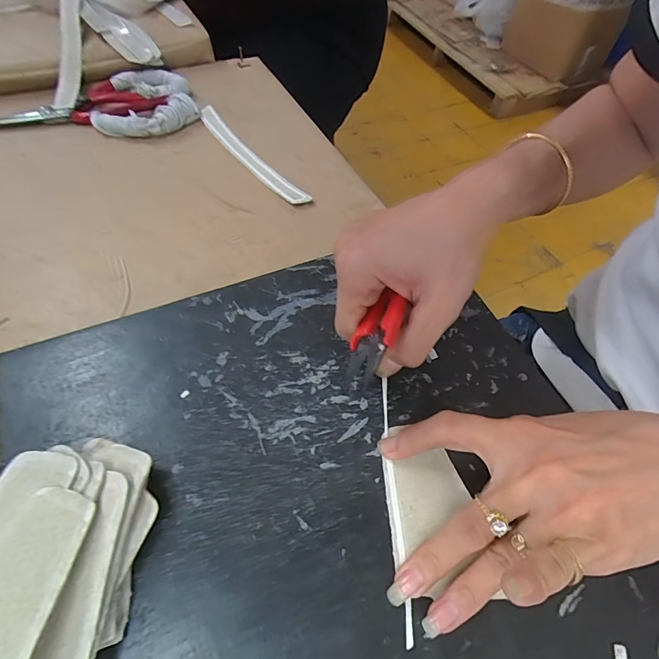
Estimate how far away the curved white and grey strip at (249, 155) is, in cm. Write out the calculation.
Opposite edges: (200, 111), (304, 205)
True span ≈ 13.9 cm
Apparent span = √((304 - 200)² + (205 - 111)²) = 140 px
Focal length ≈ 410 px
Distance = focal length · true span / apparent span = 410 · 13.9 / 140 = 40.7 cm
